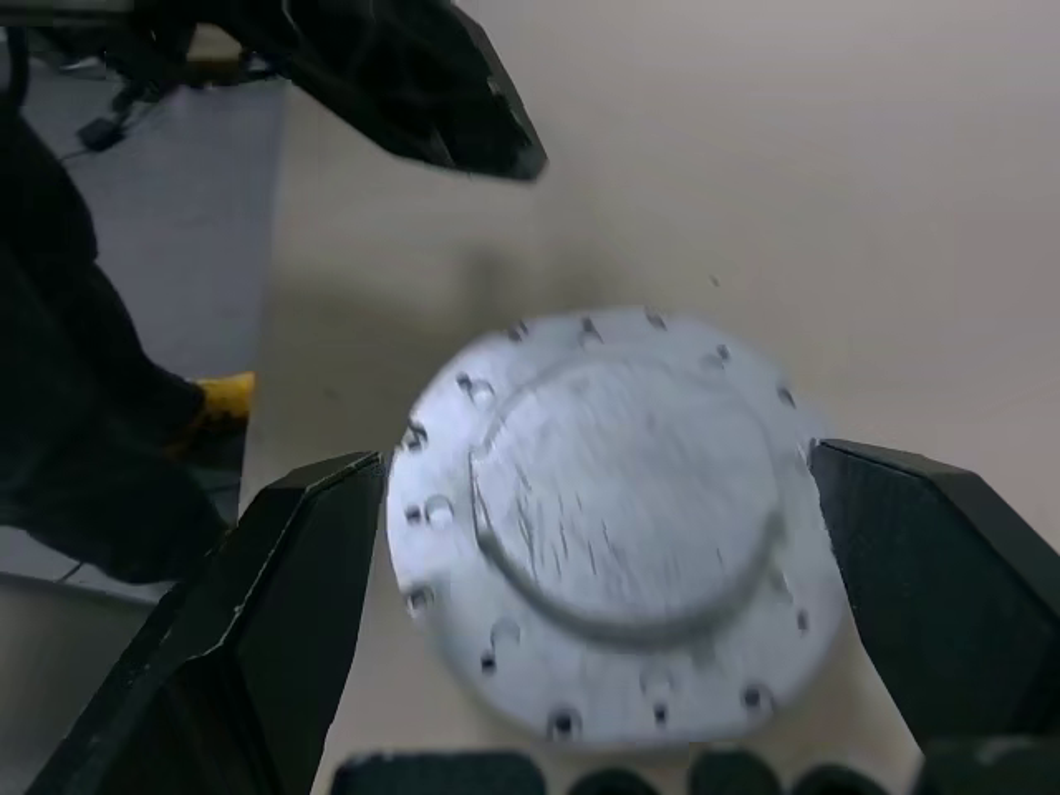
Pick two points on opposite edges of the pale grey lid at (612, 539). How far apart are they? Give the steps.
True size ~ 7.6 cm
Edge pixels: (580, 312), (642, 747)
Size in the image = sqrt((642 - 580)**2 + (747 - 312)**2) = 439 px
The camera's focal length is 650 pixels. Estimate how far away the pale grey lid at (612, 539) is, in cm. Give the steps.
Distance from the camera = focal length * true size / size in the image = 650 * 7.6 / 439 = 11.3 cm
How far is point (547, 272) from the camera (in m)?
0.210
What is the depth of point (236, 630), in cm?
5.9
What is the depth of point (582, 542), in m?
0.108
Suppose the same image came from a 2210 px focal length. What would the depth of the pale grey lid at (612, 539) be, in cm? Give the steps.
Distance from the camera = focal length * true size / size in the image = 2210 * 7.6 / 439 = 38.3 cm
